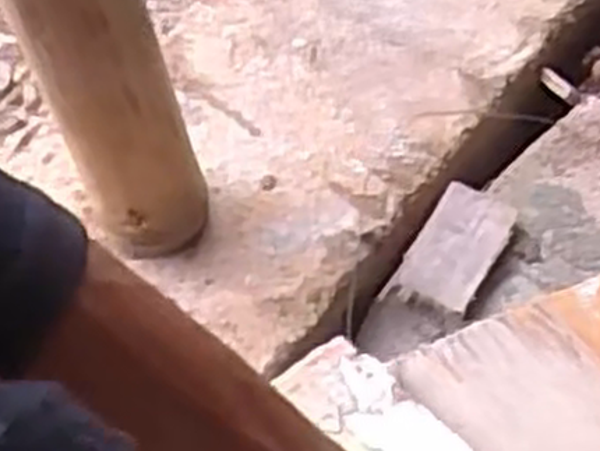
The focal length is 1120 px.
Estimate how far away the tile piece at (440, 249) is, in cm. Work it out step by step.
Opposite edges: (489, 193), (420, 303)
Real span ≈ 8.3 cm
Span in pixels = sqrt((489 - 420)^2 + (303 - 193)^2) = 130 px
Distance from the camera = focal length * real span / span in pixels = 1120 * 8.3 / 130 = 71.5 cm
